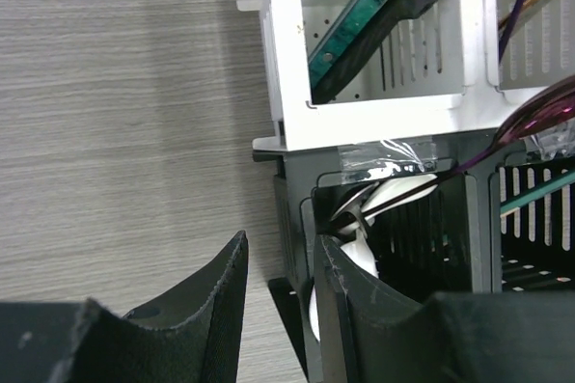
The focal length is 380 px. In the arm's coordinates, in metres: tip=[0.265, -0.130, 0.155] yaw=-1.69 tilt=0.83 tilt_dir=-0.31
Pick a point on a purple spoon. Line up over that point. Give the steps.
Purple spoon: at (573, 95)
Where the gripper would land: (248, 206)
Gap right in the picture ≈ 0.101 m
Gap up in the picture ≈ 0.054 m
Picture right, in the arm's axes = (cos(yaw), sin(yaw)) = (cos(-1.69), sin(-1.69)) = (-0.119, -0.993)
Picture up, in the arm's axes = (-sin(yaw), cos(yaw)) = (0.993, -0.119)
Move = gap right × picture right + gap up × picture up = 0.101 × (-0.119, -0.993) + 0.054 × (0.993, -0.119) = (0.042, -0.107) m
Goal = tip + move = (0.265, -0.130) + (0.042, -0.107) = (0.307, -0.237) m
Length of the move = √(0.042² + (-0.107)²) = 0.115 m
Lined up before the move (within 0.02 m)? 0.115 ≥ 0.02, so no
